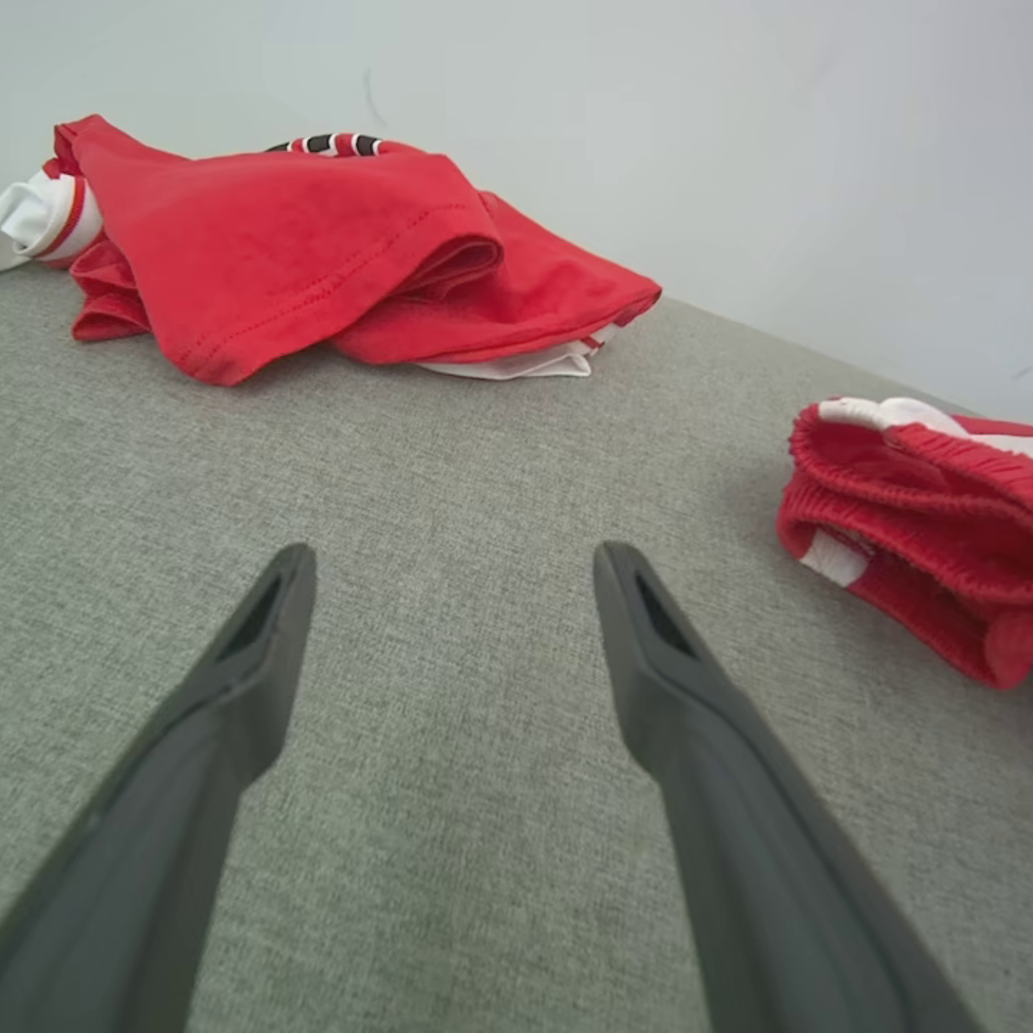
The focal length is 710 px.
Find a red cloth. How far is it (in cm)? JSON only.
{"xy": [270, 253], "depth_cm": 22.3}
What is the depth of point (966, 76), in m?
0.450
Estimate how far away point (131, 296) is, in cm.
23.2
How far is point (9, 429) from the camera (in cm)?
19.8
